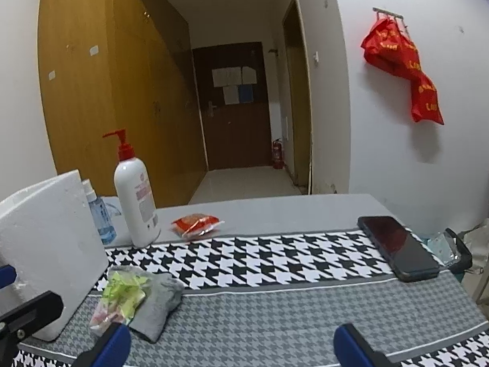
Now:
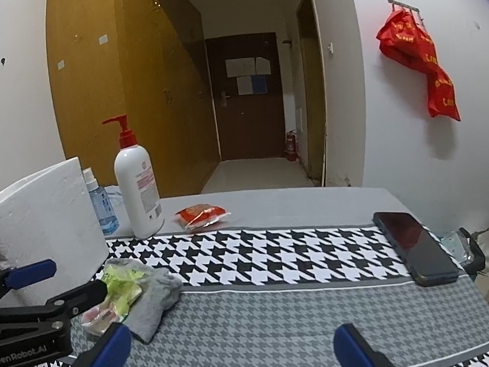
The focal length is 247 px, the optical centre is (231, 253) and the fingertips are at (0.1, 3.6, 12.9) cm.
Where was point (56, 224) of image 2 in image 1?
[60, 234]
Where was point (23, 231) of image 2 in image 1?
[27, 242]
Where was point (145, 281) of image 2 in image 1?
[147, 286]
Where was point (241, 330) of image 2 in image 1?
[241, 327]
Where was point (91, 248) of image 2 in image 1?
[92, 257]
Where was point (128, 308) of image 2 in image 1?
[133, 311]
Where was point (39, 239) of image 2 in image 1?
[43, 250]
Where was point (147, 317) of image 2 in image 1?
[154, 318]
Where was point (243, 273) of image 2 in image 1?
[239, 276]
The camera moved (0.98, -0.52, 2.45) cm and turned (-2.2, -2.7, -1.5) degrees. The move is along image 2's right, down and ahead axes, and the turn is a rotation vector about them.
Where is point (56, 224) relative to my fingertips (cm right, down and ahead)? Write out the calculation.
Same point in image 1: (60, 234)
Lens distortion: too large to triangulate
Estimated depth ~ 24.0 cm
Right of the camera ~ -21.1 cm
Down from the camera ~ -3.6 cm
From the fingertips = (right, down, depth) - fingertips = (-21.1, -3.6, 24.0) - (0.1, 3.6, 12.9) = (-21.2, -7.2, 11.1) cm
Between the fingers? no
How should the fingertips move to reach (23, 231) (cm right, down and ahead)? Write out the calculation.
Same point in image 1: (27, 242)
Lens distortion: too large to triangulate
Estimated depth ~ 19.1 cm
Right of the camera ~ -22.1 cm
Down from the camera ~ -2.4 cm
From the fingertips = (right, down, depth) - fingertips = (-22.1, -2.4, 19.1) - (0.1, 3.6, 12.9) = (-22.2, -6.0, 6.2) cm
Between the fingers? no
